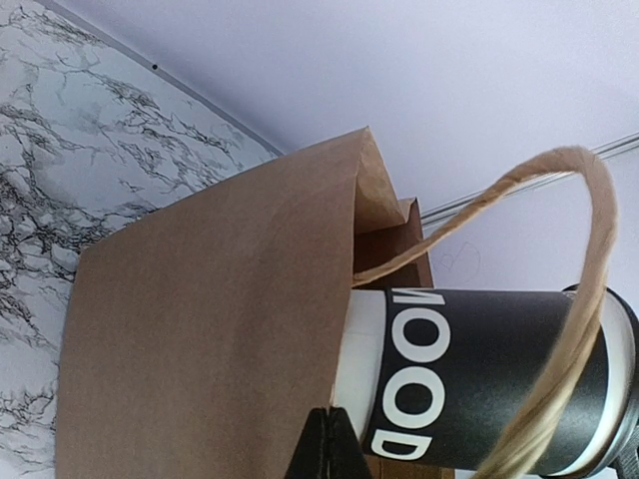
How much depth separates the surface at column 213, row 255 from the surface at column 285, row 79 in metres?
I'd say 0.384 m.

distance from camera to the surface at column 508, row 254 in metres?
About 0.768 m.

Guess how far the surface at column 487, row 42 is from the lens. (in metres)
The depth is 0.455 m.

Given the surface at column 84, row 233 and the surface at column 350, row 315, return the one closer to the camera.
The surface at column 350, row 315 is nearer.

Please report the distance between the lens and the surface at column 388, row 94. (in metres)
That's 0.569 m.

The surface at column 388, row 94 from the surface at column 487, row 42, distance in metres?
Roughly 0.207 m.

